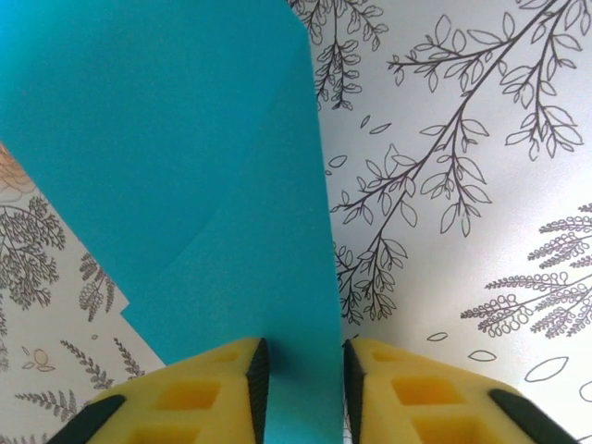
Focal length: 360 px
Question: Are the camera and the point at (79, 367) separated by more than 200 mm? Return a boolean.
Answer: false

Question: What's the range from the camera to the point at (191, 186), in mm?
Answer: roughly 111 mm

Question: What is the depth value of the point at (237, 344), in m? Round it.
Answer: roughly 0.08 m

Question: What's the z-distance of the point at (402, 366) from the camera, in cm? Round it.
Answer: roughly 7 cm

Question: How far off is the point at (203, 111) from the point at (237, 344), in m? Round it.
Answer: roughly 0.07 m

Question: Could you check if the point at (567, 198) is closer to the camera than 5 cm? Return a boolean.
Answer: false

